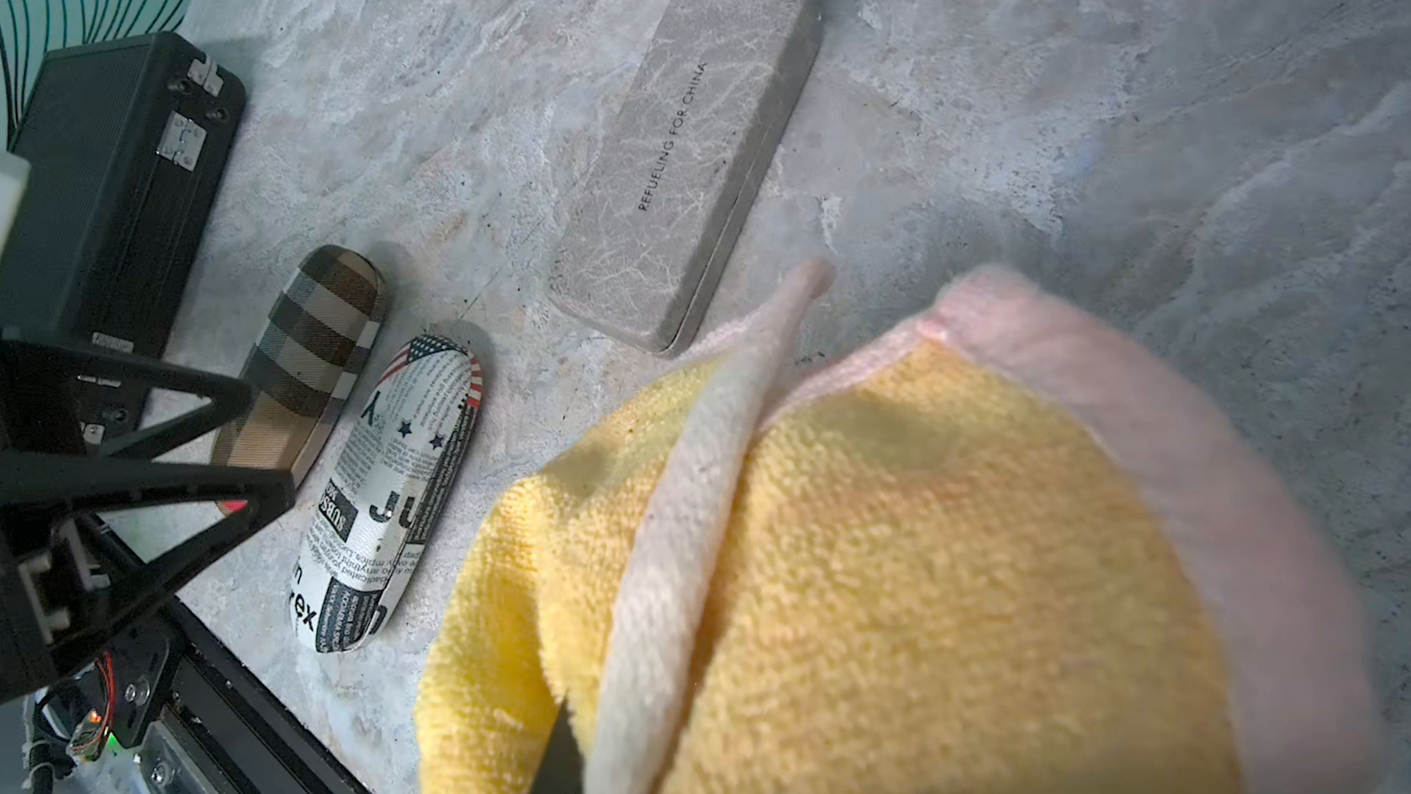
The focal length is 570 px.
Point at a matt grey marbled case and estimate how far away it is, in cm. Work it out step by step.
Location: (687, 153)
Edges: (617, 117), (760, 180)
Apparent span = √((760 − 617)² + (180 − 117)²) = 156 px
Real span ≈ 7.2 cm
Depth = focal length × real span ÷ apparent span = 570 × 7.2 ÷ 156 = 26.3 cm
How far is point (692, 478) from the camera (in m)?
0.084
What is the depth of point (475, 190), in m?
0.344
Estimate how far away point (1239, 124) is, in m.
0.202
